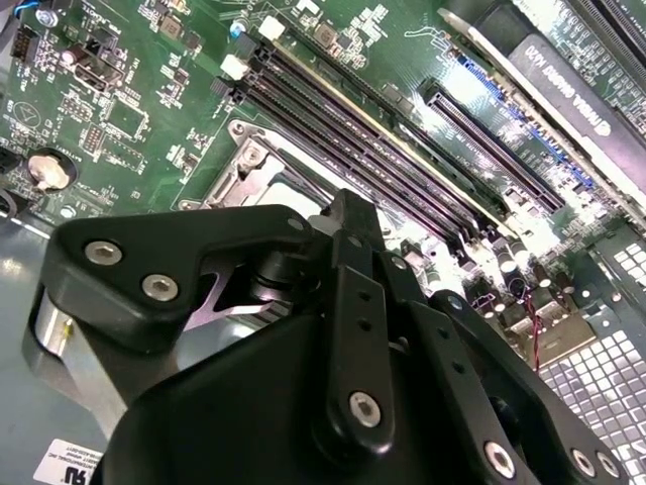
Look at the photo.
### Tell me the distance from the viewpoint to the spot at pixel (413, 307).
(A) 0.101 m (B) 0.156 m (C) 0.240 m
A

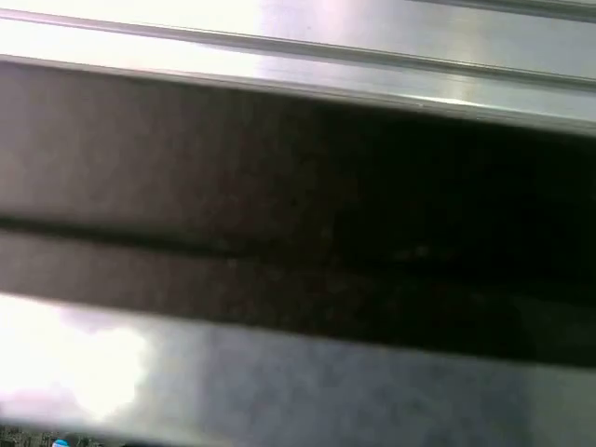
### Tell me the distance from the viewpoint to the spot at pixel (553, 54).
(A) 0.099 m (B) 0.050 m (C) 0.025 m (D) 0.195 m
D

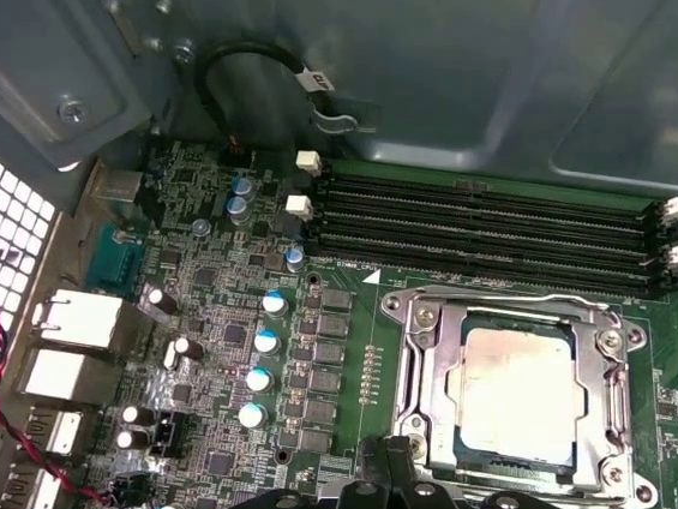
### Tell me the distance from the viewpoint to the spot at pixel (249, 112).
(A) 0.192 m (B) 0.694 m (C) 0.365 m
A

